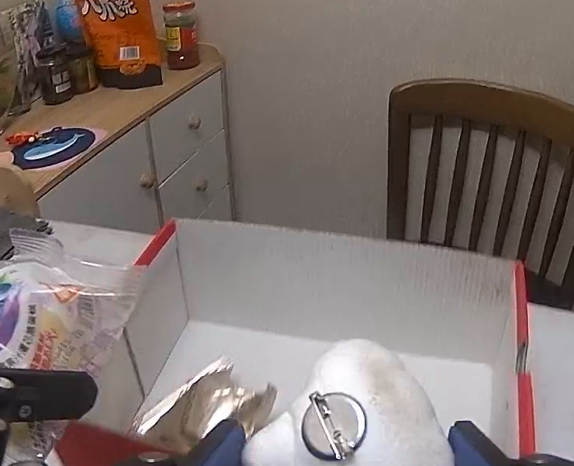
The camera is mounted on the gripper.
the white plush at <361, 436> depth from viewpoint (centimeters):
12.6
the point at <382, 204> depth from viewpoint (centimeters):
124.6
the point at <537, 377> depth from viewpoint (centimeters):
44.0
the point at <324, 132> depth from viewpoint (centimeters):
120.2
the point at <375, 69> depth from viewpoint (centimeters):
109.4
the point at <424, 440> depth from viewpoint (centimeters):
12.6
